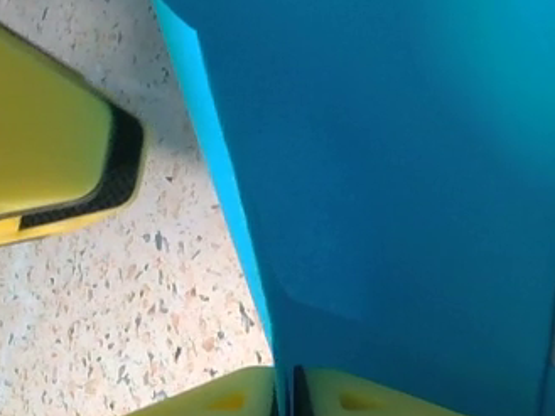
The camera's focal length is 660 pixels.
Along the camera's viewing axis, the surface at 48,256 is 22.2 cm out.
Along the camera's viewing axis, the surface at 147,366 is 16.8 cm out.
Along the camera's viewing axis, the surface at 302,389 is 8.2 cm out.
